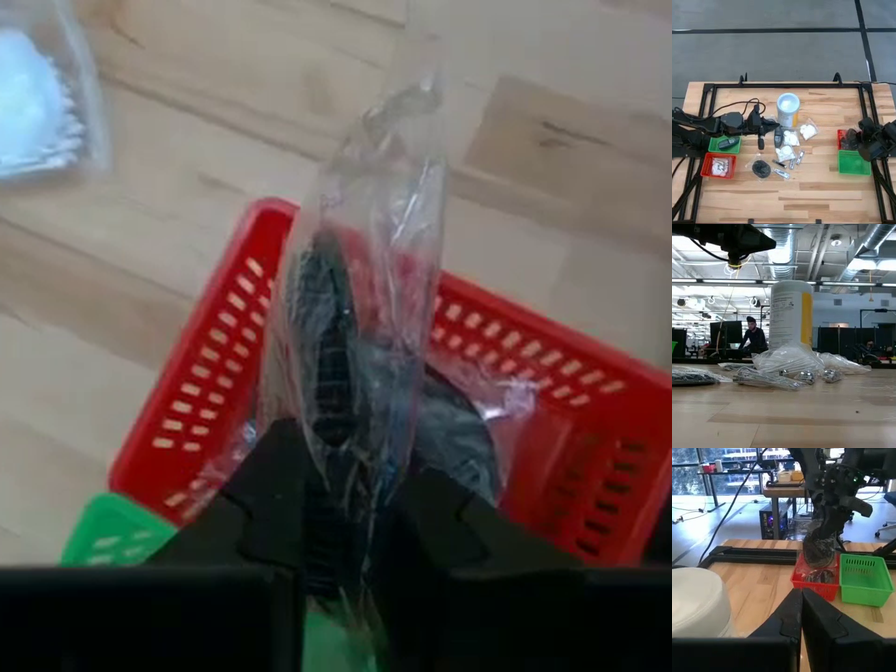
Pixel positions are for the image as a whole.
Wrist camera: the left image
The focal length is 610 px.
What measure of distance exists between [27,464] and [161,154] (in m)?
0.149

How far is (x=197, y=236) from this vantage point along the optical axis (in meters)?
0.261

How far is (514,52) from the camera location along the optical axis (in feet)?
0.886

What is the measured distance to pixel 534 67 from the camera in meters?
0.269

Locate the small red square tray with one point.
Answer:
(215, 381)

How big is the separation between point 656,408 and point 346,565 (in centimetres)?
15.2

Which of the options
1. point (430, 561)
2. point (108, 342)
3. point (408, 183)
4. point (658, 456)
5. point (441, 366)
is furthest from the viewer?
point (108, 342)

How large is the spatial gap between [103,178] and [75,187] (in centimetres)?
1.4

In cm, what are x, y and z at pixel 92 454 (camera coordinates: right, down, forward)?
(-10.4, 5.1, 24.8)

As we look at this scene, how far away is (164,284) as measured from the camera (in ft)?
0.848

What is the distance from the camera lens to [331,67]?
10.69 inches

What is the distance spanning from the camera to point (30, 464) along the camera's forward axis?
24.8 cm

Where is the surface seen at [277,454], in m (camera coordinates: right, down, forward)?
(-0.009, 0.017, 0.087)

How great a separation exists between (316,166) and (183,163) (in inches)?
2.35

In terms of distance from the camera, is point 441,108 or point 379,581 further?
point 441,108

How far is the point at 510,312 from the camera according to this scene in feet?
0.644

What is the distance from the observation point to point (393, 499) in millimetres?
77

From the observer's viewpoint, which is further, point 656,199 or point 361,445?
point 656,199
